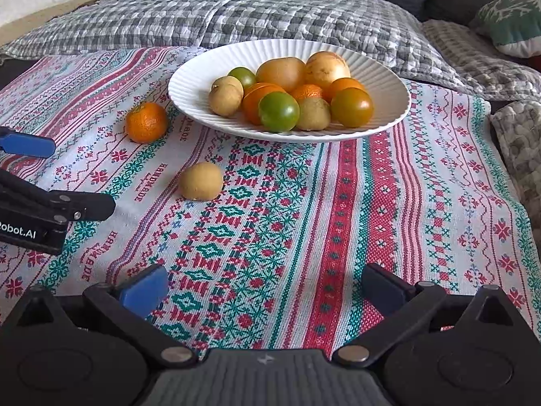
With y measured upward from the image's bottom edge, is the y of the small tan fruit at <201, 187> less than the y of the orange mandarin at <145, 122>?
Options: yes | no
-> yes
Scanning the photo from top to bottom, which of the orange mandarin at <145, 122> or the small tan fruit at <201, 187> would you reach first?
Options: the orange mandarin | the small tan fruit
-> the orange mandarin
